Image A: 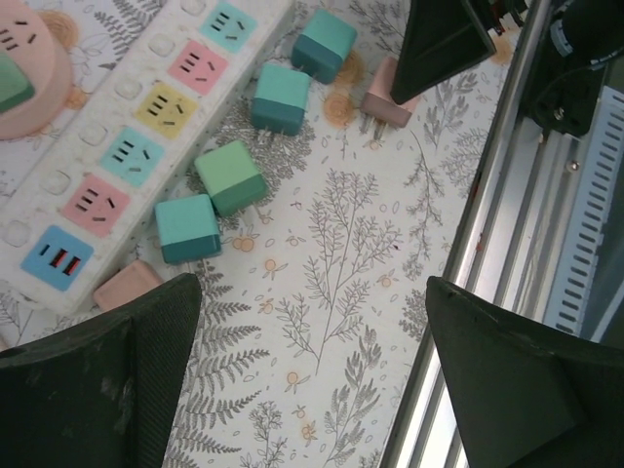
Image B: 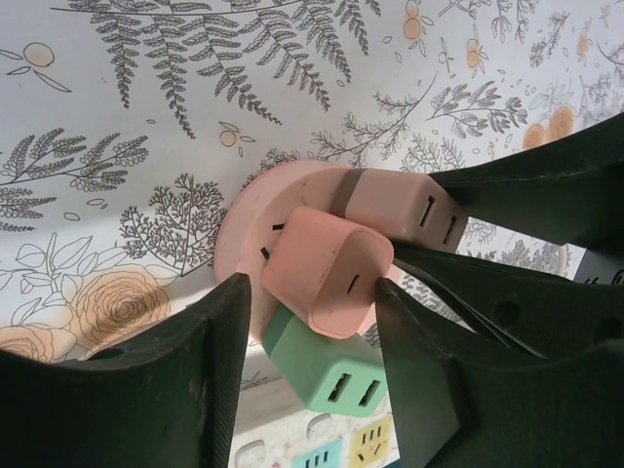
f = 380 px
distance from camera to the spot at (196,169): 17.1 centimeters.
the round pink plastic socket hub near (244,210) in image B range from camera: 17.2 centimeters.
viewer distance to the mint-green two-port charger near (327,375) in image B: 14.1 centimeters.
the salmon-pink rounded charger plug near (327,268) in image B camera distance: 13.7 centimeters.
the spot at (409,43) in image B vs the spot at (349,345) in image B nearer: The spot at (349,345) in image B.
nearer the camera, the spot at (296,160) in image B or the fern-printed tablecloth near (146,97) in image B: The fern-printed tablecloth near (146,97) in image B.
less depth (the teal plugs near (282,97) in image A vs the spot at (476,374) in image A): The spot at (476,374) in image A.
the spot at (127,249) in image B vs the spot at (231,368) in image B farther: The spot at (127,249) in image B.
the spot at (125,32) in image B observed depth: 14.3 centimeters.
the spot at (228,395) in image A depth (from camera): 28.7 centimeters.
